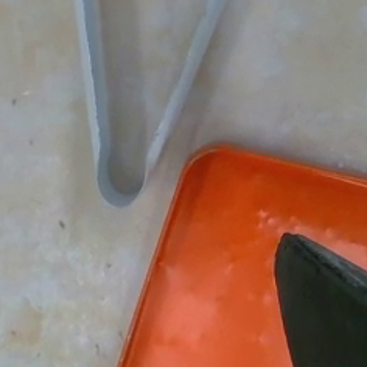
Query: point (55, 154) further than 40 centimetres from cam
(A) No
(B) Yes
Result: A
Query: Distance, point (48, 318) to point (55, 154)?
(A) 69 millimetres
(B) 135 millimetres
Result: A
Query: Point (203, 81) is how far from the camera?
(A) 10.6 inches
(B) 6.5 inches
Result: A
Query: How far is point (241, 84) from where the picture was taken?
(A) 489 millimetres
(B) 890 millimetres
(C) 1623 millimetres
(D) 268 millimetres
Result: D
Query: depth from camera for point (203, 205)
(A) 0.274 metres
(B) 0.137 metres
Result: A
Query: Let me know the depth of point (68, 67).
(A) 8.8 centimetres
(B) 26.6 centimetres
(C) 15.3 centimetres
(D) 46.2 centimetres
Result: B
